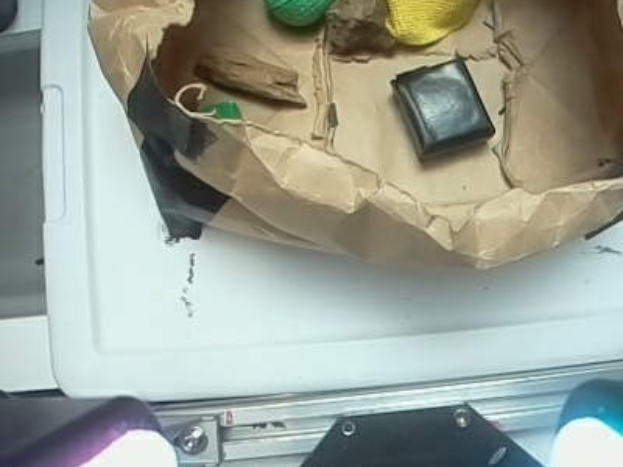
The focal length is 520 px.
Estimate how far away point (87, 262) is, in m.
0.279
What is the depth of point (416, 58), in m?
0.290
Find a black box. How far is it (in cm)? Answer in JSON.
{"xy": [444, 106], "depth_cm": 26.6}
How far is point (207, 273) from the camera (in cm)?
28.0
